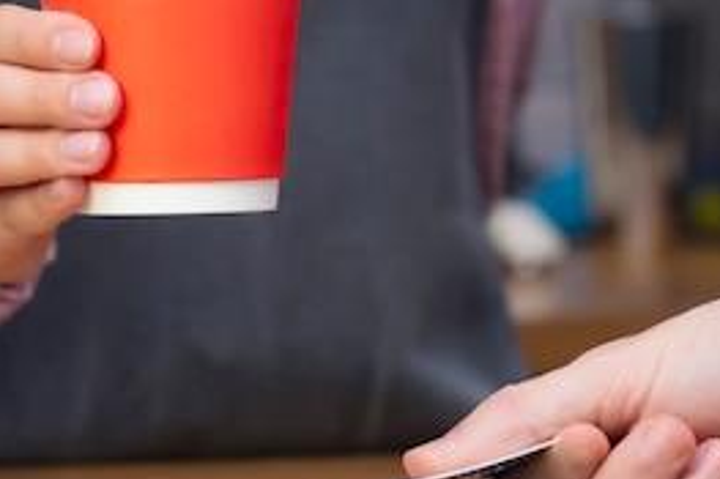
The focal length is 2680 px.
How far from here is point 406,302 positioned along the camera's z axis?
1.45 metres

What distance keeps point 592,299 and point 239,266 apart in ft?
2.28

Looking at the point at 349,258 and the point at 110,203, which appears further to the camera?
the point at 349,258

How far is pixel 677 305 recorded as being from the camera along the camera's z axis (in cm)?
202

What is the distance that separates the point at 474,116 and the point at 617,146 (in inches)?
41.6

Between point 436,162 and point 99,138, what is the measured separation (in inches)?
24.1

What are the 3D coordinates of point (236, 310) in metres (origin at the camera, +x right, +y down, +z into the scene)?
(-0.06, 0.04, 1.41)

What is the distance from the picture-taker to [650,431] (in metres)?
0.88

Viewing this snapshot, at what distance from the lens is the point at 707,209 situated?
271cm

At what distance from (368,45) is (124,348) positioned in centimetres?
21

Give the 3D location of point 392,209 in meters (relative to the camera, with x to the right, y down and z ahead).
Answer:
(0.02, -0.02, 1.44)

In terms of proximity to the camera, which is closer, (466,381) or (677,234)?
(466,381)

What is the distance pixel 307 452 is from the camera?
1436mm

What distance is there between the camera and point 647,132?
102 inches

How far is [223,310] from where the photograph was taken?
4.63 ft

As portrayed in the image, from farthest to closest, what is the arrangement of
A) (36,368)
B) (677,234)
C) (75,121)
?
1. (677,234)
2. (36,368)
3. (75,121)

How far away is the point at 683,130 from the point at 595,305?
2.04 ft

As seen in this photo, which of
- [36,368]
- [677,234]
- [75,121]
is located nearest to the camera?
[75,121]

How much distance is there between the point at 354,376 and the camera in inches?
56.4

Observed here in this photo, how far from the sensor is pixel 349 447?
4.73ft

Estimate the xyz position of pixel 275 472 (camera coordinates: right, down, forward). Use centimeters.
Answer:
(-4, 11, 131)

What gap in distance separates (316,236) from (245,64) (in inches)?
22.4

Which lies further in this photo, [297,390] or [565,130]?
[565,130]
